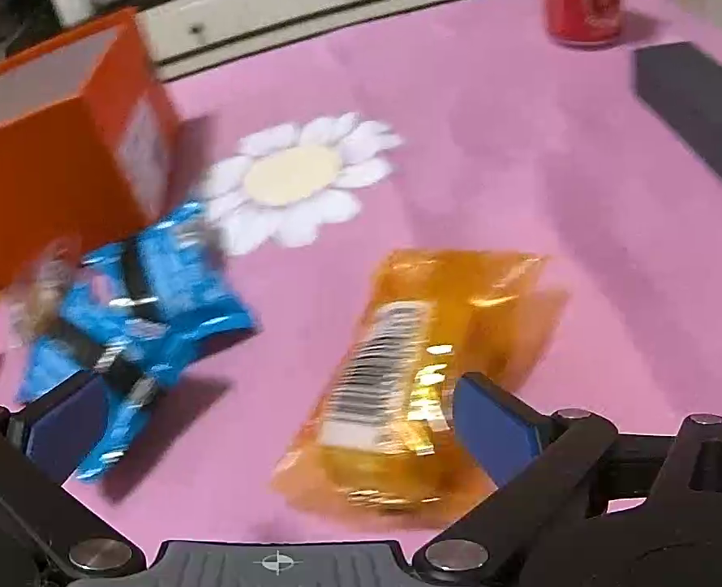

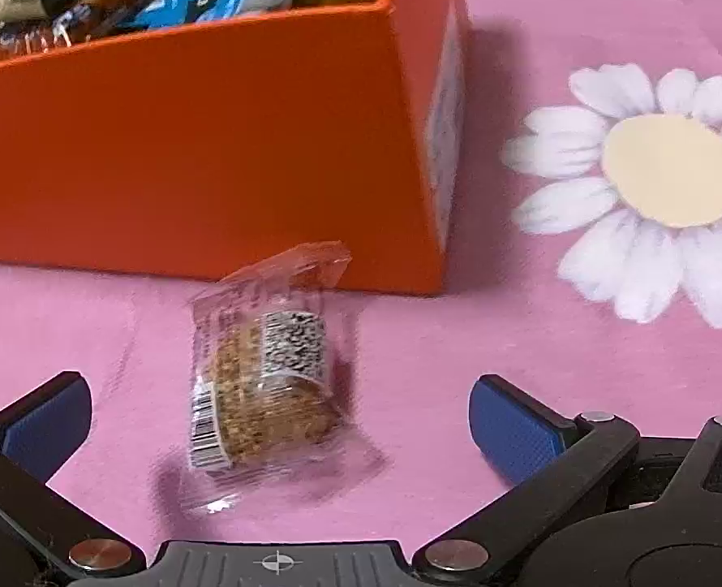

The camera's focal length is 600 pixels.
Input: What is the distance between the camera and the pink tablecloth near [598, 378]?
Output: ~17.2 cm
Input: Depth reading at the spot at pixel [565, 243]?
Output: ~20.3 cm
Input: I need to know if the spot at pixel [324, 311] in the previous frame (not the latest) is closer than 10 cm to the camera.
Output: No
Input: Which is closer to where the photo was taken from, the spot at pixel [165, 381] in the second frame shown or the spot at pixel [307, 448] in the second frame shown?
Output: The spot at pixel [307, 448] in the second frame shown
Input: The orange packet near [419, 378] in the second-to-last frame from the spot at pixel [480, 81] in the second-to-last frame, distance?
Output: ~29.1 cm
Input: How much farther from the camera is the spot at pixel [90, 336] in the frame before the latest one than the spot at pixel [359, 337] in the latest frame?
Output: 4.4 cm
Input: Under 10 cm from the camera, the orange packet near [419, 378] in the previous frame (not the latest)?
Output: No
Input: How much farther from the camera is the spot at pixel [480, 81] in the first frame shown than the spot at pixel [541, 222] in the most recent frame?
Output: 20.0 cm
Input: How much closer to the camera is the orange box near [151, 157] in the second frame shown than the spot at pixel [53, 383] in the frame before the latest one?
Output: 6.3 cm
